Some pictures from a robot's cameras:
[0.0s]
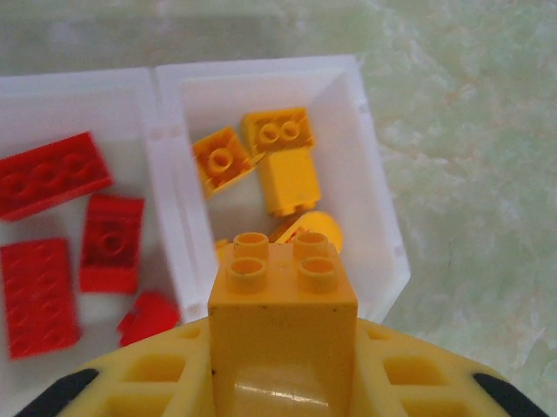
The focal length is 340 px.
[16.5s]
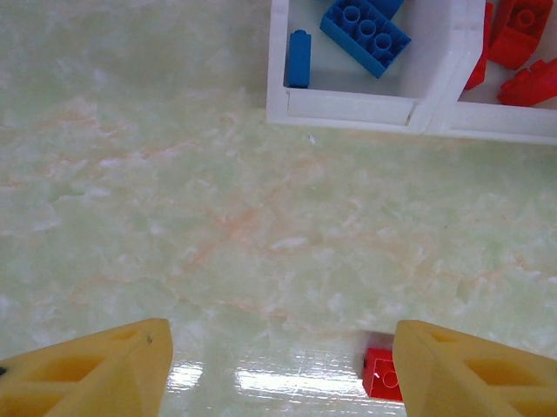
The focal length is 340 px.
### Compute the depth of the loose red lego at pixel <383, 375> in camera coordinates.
10 inches

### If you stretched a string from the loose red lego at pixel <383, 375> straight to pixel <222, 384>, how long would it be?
5 inches

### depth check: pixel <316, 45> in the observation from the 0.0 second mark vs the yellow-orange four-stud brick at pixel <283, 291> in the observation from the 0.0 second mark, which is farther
pixel <316, 45> in the observation from the 0.0 second mark

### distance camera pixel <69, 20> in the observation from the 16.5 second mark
11 inches

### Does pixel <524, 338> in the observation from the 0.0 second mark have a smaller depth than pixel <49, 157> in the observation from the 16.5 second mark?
no

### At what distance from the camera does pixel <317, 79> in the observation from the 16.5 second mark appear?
11 inches

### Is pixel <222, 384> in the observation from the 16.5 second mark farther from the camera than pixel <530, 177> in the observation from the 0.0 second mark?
no

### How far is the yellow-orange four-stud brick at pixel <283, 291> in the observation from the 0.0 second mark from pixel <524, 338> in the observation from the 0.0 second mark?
14 inches

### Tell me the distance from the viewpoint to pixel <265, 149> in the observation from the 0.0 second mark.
10 inches

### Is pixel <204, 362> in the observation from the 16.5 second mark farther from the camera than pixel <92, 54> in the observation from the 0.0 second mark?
yes

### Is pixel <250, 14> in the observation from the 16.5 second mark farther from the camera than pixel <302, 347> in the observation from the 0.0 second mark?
yes

